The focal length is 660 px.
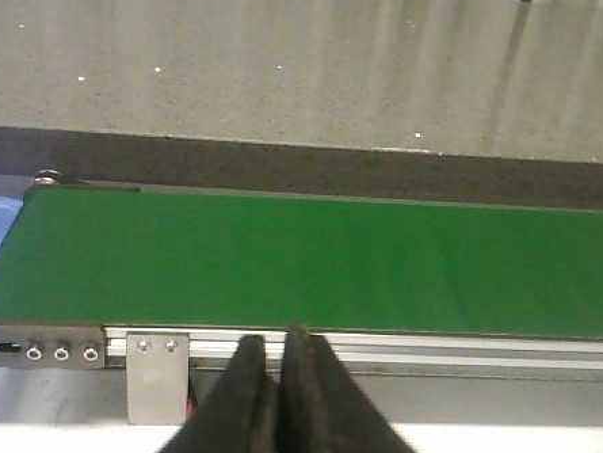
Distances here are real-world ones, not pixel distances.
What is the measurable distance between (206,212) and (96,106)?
15.6cm

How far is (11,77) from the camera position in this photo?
0.572 metres

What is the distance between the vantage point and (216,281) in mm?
392

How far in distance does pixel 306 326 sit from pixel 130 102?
28.4cm

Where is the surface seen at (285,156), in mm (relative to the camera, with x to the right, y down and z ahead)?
(-13, -55, 520)

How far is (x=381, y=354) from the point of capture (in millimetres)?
376

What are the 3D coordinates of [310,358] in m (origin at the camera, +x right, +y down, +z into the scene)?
(0.002, 0.021, 0.107)

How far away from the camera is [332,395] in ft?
0.309

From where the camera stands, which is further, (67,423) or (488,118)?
(488,118)

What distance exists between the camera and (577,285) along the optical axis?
1.400 ft

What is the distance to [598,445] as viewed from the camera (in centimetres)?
40.7

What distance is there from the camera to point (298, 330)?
12.0 cm

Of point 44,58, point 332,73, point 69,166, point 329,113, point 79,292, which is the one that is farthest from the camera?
point 332,73

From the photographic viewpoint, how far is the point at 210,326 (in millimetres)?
357

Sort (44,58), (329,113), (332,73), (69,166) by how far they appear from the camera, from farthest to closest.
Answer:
(332,73)
(44,58)
(329,113)
(69,166)

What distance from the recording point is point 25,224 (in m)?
0.423

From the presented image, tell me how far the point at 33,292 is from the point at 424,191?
0.314m

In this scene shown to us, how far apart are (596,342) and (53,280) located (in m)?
0.311

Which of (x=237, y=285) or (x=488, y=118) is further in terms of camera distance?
(x=488, y=118)

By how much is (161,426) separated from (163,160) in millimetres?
213

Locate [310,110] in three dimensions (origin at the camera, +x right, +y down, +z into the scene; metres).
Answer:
(0.008, -0.101, 0.578)

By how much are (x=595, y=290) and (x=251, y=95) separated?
0.328 m

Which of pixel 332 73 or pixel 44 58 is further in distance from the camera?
pixel 332 73
